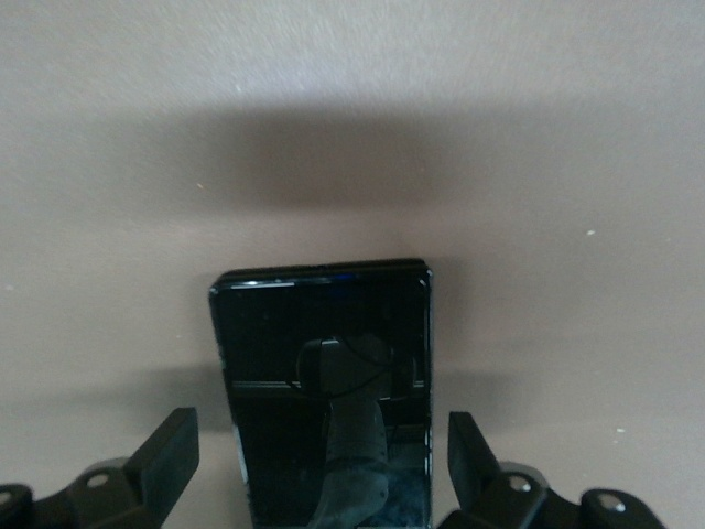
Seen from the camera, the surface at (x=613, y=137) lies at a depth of 12.9cm.
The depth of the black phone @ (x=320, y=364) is 14.4cm.
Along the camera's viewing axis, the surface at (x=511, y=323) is 15.0cm out.
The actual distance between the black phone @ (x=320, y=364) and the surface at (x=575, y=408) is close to 10.1cm.
